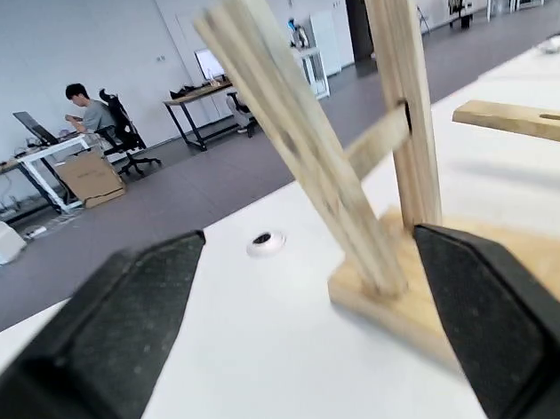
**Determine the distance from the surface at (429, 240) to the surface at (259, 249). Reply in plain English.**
Straight-line distance, the surface at (429, 240) to the surface at (259, 249): 30.7 cm.

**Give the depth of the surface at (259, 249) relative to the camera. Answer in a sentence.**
Looking through the camera, the surface at (259, 249) is about 37.8 cm away.

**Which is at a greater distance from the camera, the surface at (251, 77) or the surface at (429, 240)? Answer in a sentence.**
When the surface at (251, 77) and the surface at (429, 240) are compared by camera distance, the farther is the surface at (251, 77).

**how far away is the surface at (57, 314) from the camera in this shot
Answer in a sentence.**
The range from the camera to the surface at (57, 314) is 5.2 cm.

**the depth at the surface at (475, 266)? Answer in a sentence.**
Seen from the camera, the surface at (475, 266) lies at a depth of 6.3 cm.

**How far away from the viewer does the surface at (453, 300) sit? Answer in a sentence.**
The z-distance from the camera to the surface at (453, 300) is 7.1 cm.

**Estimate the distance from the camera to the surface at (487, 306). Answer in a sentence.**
From where the picture was taken, the surface at (487, 306) is about 5.9 cm away.

